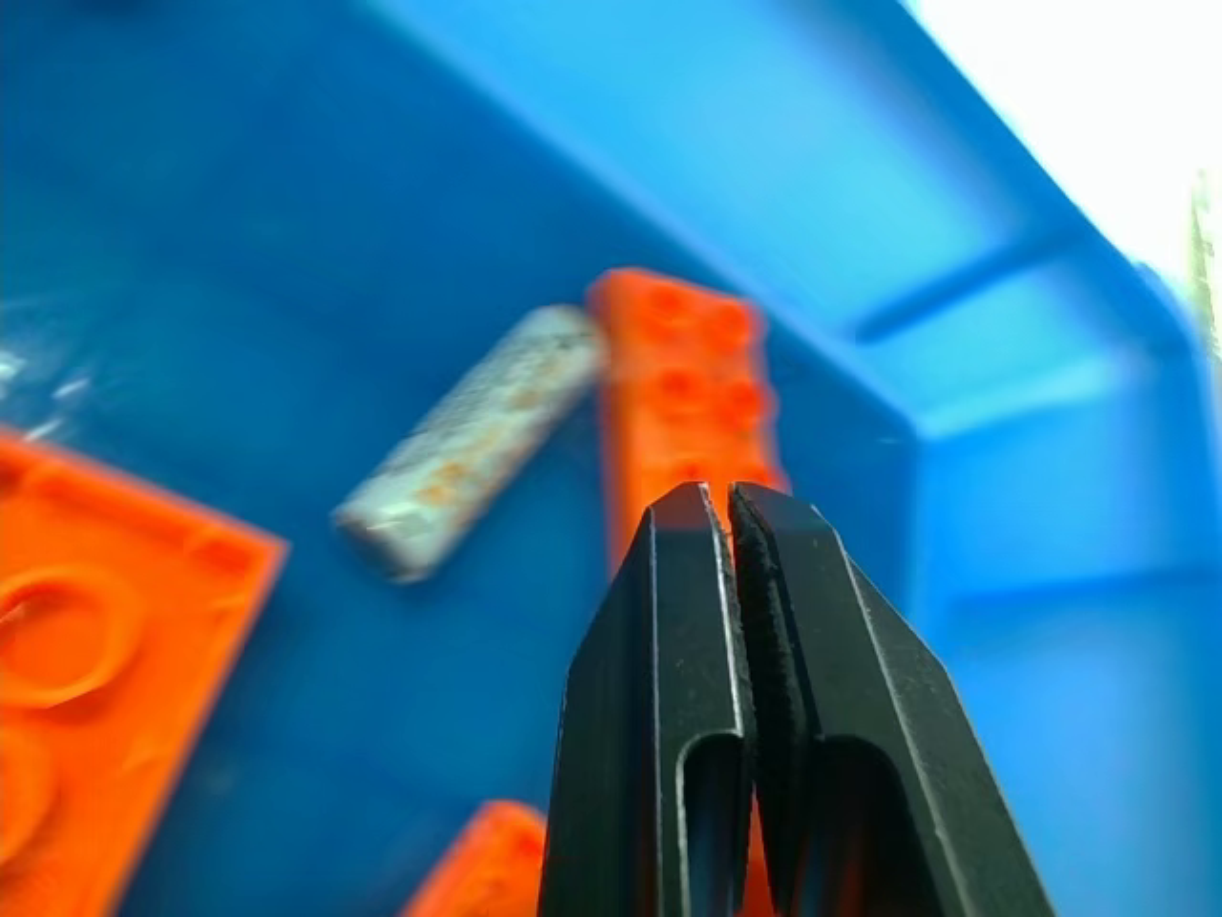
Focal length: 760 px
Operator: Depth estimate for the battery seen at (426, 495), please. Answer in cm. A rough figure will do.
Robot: Approximately 11 cm.
